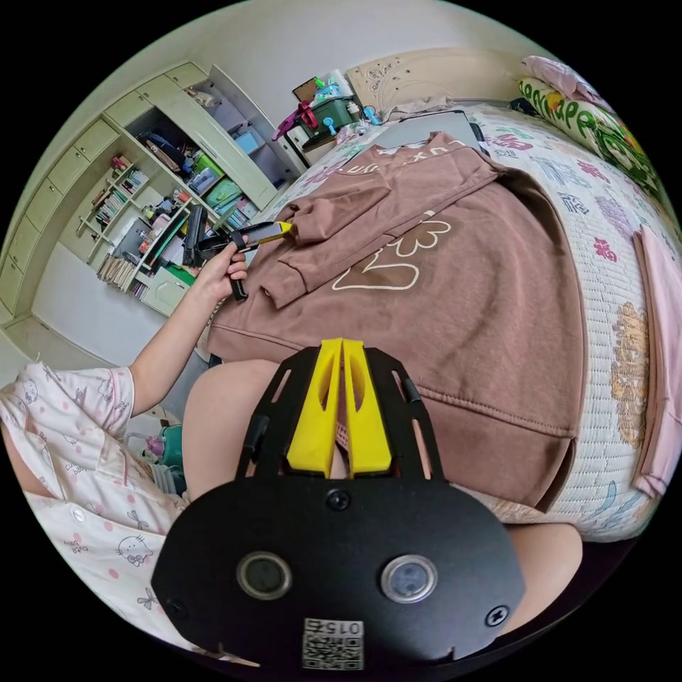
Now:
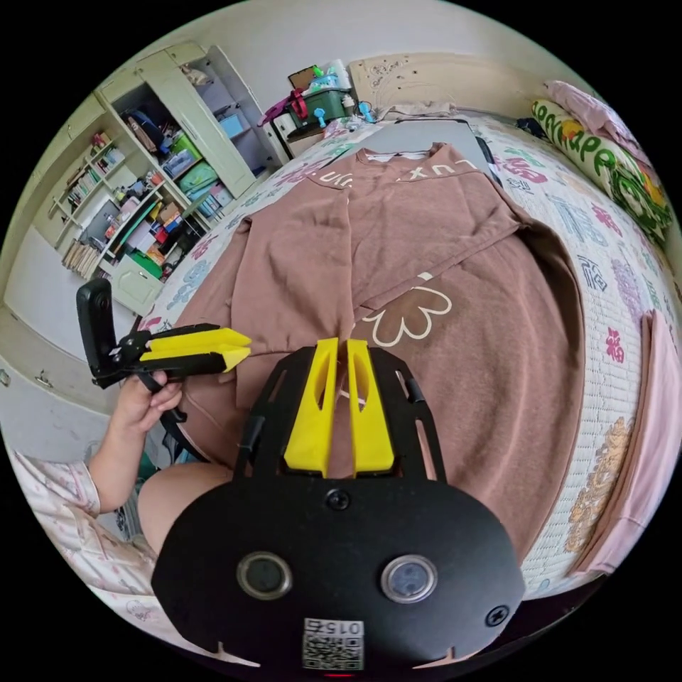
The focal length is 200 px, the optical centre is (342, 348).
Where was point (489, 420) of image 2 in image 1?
[492, 283]
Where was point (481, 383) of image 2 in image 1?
[480, 264]
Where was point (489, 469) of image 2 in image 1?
[504, 316]
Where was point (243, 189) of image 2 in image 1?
[267, 201]
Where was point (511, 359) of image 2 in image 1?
[500, 247]
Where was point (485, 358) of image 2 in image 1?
[480, 249]
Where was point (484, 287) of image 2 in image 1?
[474, 213]
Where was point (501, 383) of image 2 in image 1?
[496, 261]
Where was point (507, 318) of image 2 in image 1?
[493, 226]
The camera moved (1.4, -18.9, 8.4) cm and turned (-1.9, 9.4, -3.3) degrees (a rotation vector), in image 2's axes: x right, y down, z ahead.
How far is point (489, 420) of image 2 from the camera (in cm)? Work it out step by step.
In image 1: (492, 283)
Lens distortion: too large to triangulate
Depth ≈ 20.4 cm
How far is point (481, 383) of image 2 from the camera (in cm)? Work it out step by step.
In image 1: (480, 264)
Lens distortion: too large to triangulate
Depth ≈ 22.7 cm
